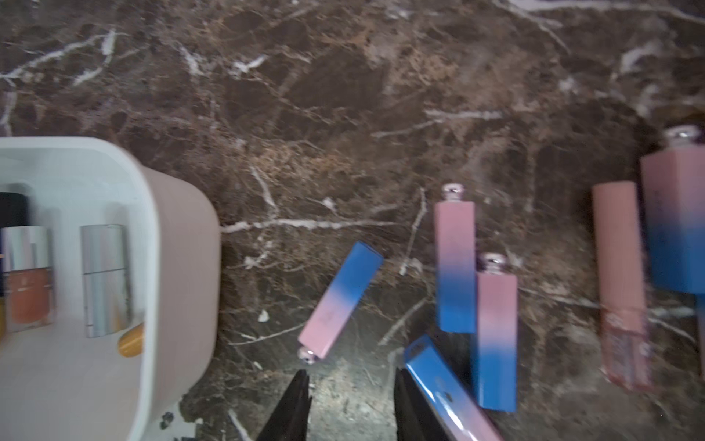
<question>What depth does the camera see the white storage box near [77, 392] at?
A. 43.0 centimeters B. 20.2 centimeters</question>
<answer>B</answer>
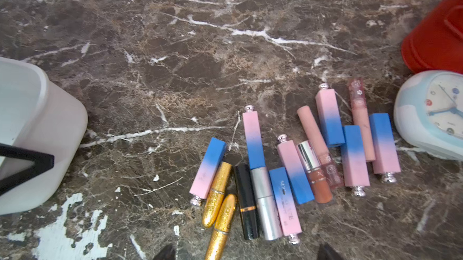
<question>What depth does the camera see the white clock at?
A. 36.9 centimeters B. 118.8 centimeters C. 20.6 centimeters D. 66.2 centimeters</question>
<answer>C</answer>
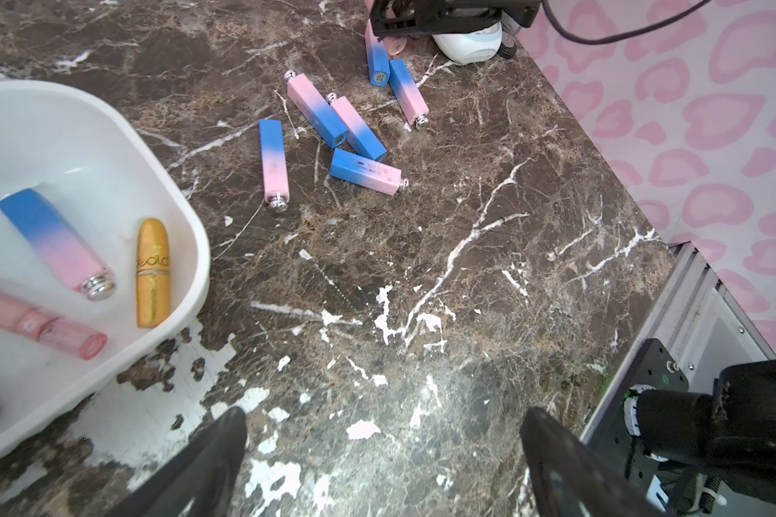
<question>What depth does the camera see the white storage box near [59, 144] at?
A. 12.1 centimeters B. 7.6 centimeters C. 4.7 centimeters D. 19.4 centimeters</question>
<answer>D</answer>
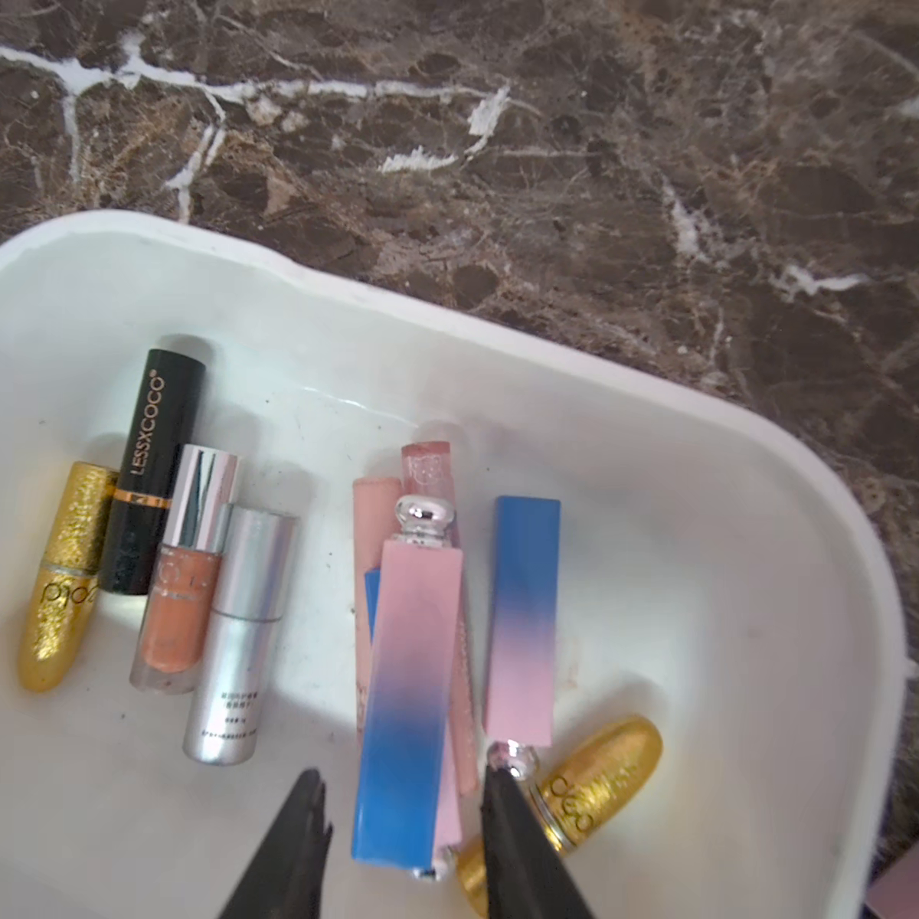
<question>What depth does the camera see the white plastic storage box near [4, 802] at?
A. 8.1 centimeters B. 4.5 centimeters C. 2.5 centimeters D. 14.6 centimeters</question>
<answer>D</answer>
